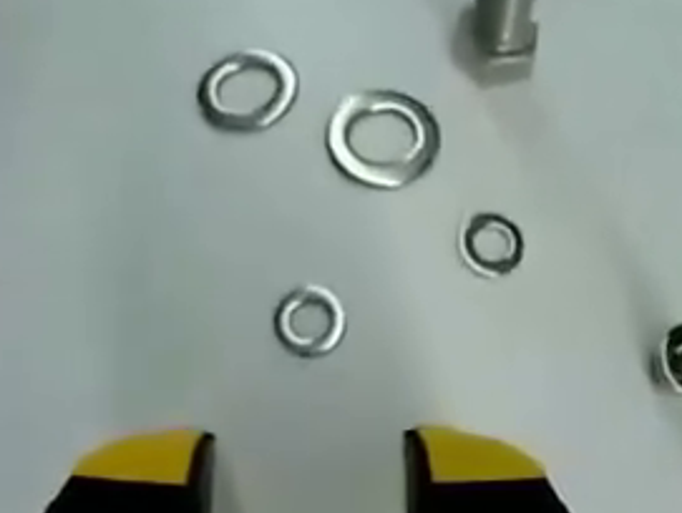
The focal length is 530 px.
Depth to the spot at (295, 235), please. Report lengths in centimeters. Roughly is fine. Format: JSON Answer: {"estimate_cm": 16}
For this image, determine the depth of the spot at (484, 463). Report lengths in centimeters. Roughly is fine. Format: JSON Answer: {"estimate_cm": 9}
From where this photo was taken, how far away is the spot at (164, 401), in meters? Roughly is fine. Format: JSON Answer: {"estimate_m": 0.14}
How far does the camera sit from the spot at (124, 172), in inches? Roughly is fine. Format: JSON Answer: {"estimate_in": 7}
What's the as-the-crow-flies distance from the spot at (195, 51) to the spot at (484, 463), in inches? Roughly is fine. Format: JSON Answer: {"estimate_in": 7}
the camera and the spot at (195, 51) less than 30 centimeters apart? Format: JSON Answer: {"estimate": true}
